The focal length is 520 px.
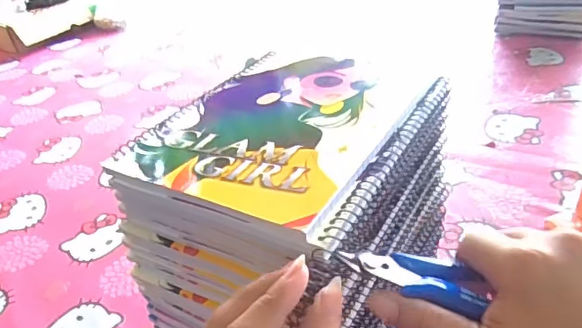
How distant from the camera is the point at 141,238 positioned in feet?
1.11

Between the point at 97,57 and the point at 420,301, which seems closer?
the point at 420,301

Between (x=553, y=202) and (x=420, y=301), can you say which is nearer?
(x=420, y=301)

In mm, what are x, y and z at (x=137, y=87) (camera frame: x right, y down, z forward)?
(-299, -148, 1013)

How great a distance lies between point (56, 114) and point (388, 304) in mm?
858

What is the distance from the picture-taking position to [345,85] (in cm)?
37.8

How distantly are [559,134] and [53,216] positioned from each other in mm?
682

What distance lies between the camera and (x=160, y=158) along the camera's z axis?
32.0 cm

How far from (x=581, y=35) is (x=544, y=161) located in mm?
420

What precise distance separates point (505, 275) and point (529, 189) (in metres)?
0.43

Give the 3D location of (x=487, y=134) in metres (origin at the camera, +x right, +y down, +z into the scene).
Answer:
(0.274, -0.042, 0.729)

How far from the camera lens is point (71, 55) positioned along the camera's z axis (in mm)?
1197

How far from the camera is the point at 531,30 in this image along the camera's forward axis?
98.2 centimetres

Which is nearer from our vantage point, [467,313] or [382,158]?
[467,313]

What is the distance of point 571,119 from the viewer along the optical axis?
727 mm

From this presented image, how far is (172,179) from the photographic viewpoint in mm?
298

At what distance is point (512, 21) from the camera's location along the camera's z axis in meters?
0.99

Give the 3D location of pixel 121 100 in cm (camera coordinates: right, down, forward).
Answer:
(-31.5, -11.9, 97.2)

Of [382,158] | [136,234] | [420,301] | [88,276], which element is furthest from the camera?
[88,276]

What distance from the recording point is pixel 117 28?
1.32m

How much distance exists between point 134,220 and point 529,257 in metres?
0.23

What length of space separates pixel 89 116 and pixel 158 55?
282mm

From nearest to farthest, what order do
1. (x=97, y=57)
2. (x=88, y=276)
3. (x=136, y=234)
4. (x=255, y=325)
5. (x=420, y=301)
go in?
(x=255, y=325) → (x=420, y=301) → (x=136, y=234) → (x=88, y=276) → (x=97, y=57)
